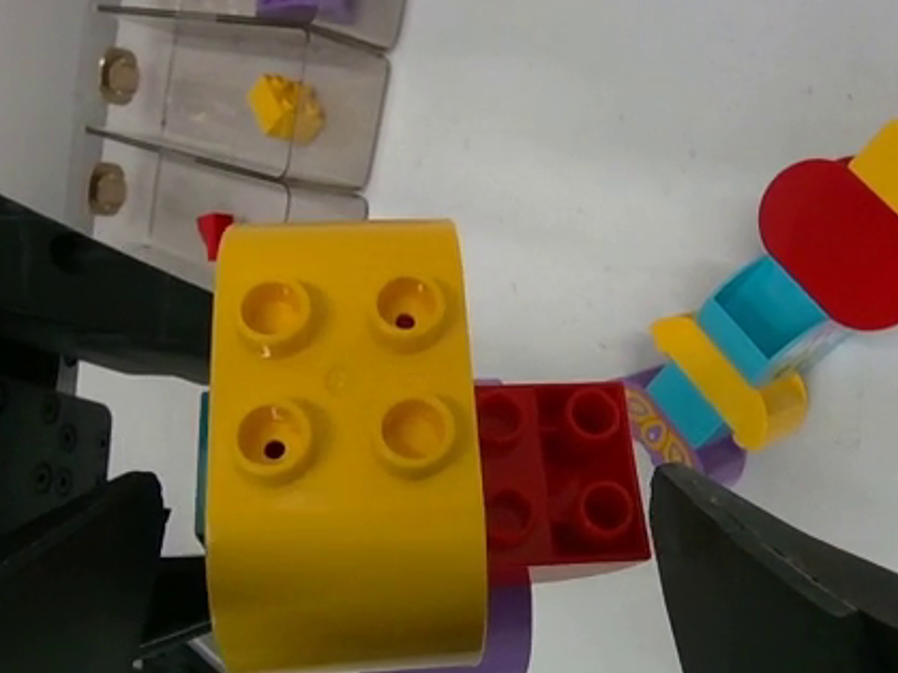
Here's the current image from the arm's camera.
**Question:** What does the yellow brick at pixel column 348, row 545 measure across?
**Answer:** 0.032 meters

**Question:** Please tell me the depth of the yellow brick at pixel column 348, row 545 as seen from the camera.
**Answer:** 0.099 meters

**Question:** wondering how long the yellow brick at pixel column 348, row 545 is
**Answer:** 0.057 meters

